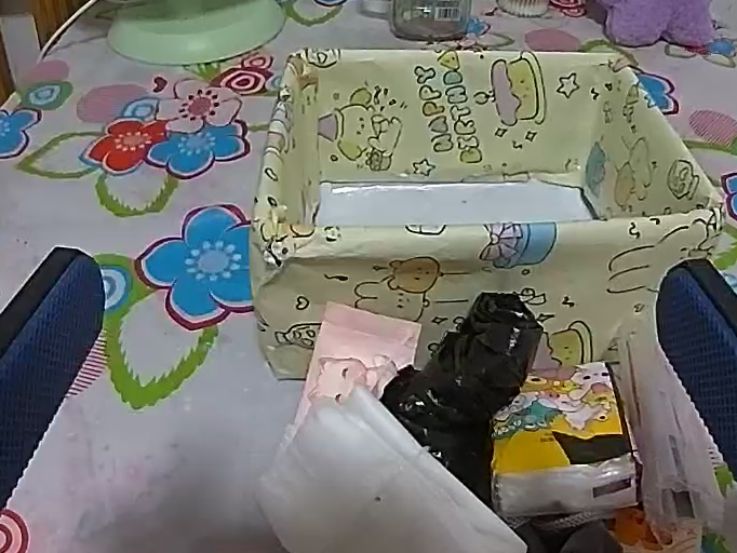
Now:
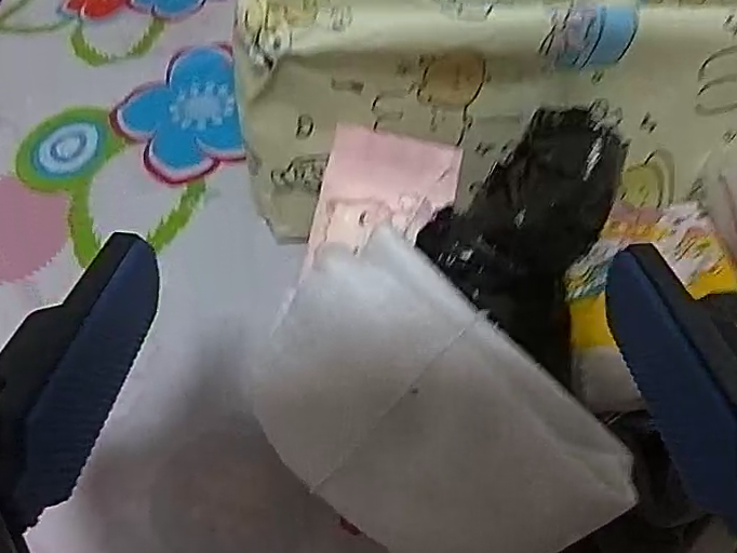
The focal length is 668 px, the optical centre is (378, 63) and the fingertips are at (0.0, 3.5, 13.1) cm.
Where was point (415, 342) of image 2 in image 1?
[378, 467]
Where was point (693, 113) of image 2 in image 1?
[605, 294]
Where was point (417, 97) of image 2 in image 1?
[388, 286]
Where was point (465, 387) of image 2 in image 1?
[412, 498]
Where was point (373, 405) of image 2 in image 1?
[347, 509]
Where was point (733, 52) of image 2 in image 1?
[636, 250]
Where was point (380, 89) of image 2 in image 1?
[360, 280]
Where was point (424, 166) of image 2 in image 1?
[392, 336]
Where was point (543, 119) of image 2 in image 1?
[483, 302]
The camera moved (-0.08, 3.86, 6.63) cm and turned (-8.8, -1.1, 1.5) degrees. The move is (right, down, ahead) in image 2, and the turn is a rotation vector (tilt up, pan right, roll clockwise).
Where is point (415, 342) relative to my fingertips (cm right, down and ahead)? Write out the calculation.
Same point in image 1: (378, 467)
Lens distortion: significant, but it mostly cancels in the depth
With the camera's turn undone = (378, 467) rotated by (8.8, 1.1, -1.5) degrees = (399, 338)
Shift in x = 399 - 415 = -16 px
Pixels from centre = 399 - 378 = 21 px
Depth = (focal length * move right - pixels from centre * move ahead) / shift = (668 * (-0.08) - 21 * 6.63) / (-16) = (-53.44 - 139.23) / (-16) = -192.67 / (-16) = 12.0 cm
Right of the camera ≈ 0.7 cm
Down from the camera ≈ 5.3 cm
From the fingertips = (right, down, depth) - fingertips = (0.7, 5.3, 12.0) - (0.0, 3.5, 13.1) = (0.7, 1.8, -1.1) cm
Between the fingers? maybe
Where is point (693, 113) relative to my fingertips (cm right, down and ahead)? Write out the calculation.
Same point in image 1: (605, 294)
Lens distortion: significant, but it mostly cancels in the depth
With the camera's turn undone = (605, 294) rotated by (8.8, 1.1, -1.5) degrees = (615, 179)
Shift in x = 615 - 693 = -78 px
Pixels from centre = 615 - 378 = 237 px
Depth = (focal length * move right - pixels from centre * move ahead) / shift = (668 * (-0.08) - 237 * 6.63) / (-78) = (-53.44 - 1571.31) / (-78) = -1624.75 / (-78) = 20.8 cm
Right of the camera ≈ 10.7 cm
Down from the camera ≈ 1.7 cm
From the fingertips = (right, down, depth) - fingertips = (10.7, 1.7, 20.8) - (0.0, 3.5, 13.1) = (10.7, -1.8, 7.7) cm
Between the fingers? no
